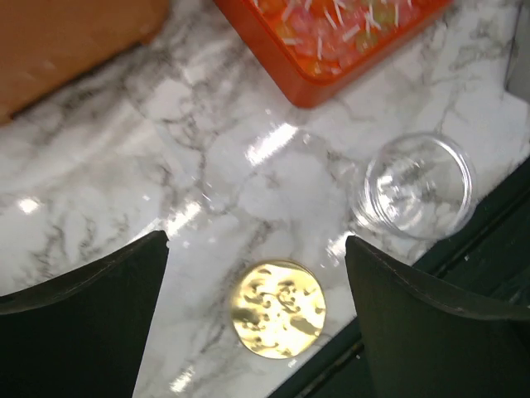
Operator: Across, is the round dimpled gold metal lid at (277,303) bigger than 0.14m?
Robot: No.
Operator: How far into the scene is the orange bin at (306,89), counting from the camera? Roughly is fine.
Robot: ~0.26m.
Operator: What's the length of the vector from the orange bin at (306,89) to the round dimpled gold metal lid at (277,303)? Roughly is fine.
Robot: ~0.18m.
